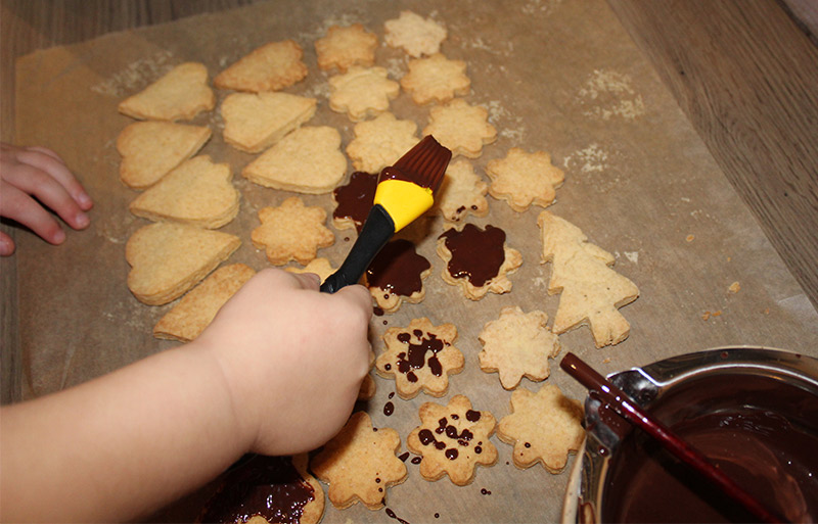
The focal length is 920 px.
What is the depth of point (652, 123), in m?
0.577
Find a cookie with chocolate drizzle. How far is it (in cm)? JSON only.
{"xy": [453, 440], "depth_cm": 47.5}
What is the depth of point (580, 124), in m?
0.581
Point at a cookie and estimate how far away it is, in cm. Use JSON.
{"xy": [584, 282], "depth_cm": 51.7}
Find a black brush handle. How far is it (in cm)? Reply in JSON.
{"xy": [362, 250], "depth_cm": 43.8}
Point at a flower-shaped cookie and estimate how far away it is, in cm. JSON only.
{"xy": [360, 464], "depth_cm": 46.8}
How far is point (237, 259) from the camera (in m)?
0.543
